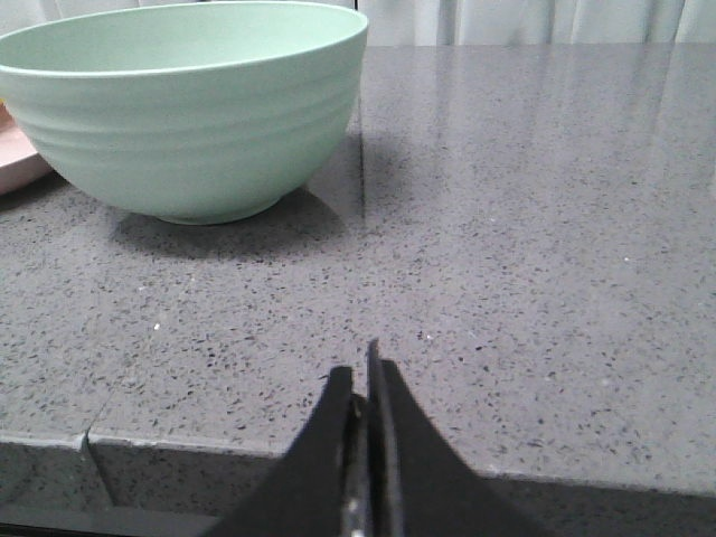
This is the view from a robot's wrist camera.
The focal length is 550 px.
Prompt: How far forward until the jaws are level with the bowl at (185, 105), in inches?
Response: 5.4 inches

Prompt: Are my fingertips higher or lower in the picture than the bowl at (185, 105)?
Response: lower

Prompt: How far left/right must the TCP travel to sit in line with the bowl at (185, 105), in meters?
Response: left by 0.074 meters

